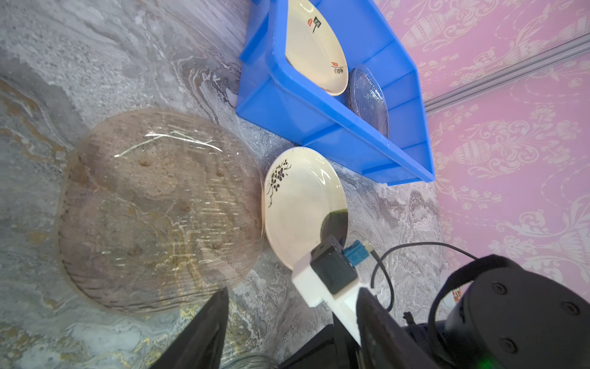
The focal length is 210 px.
- Gripper needs clearance from the cream plate at (x=304, y=199). Right or left?
a: right
b: left
- b
- Using the cream plate at (x=304, y=199) as the anchor, which vertical direction in the image is the plastic bin at (x=283, y=103)? Pick up or down.
a: up
b: down
- a
- Does a 30 centimeters forward stroke of the gripper carry the fingertips past the plastic bin at (x=283, y=103)?
a: No
b: Yes
- b
